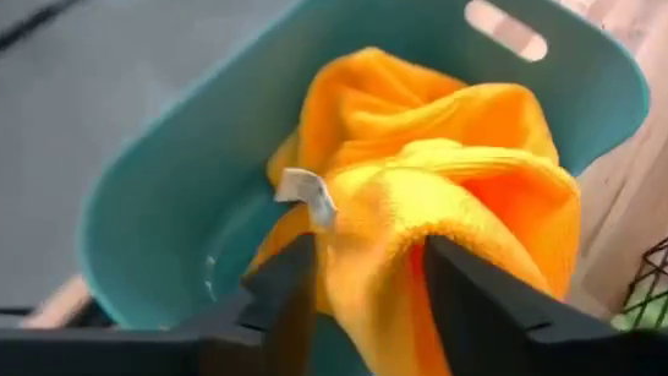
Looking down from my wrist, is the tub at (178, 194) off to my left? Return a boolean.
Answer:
True
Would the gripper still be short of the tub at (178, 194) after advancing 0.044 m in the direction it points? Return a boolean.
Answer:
True
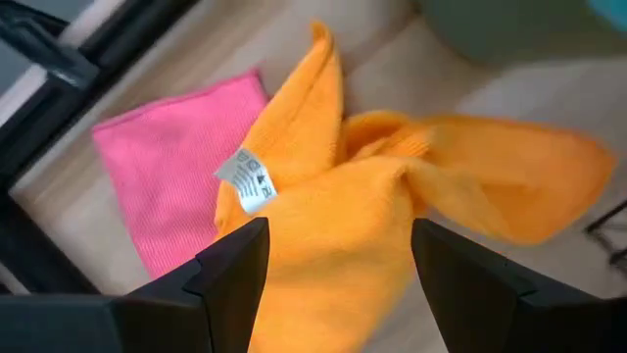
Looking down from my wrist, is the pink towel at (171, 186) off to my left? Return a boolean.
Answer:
True
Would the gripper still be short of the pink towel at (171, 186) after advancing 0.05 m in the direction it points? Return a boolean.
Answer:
True
